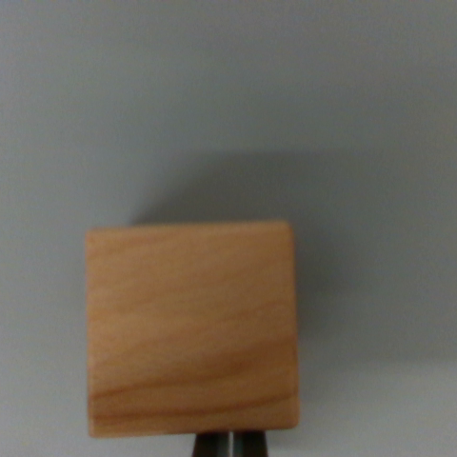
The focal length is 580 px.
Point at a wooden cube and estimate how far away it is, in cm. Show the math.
Position in the image: (192, 321)
Edge pixels: (87, 332), (295, 325)
Size in pixels = √((295 - 87)² + (332 - 325)²) = 208 px
Actual size ≈ 4.3 cm
Distance = focal length × actual size / size in pixels = 580 × 4.3 / 208 = 12.0 cm
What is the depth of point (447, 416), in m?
0.164
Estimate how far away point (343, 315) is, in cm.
16.3
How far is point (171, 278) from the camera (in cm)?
12.0
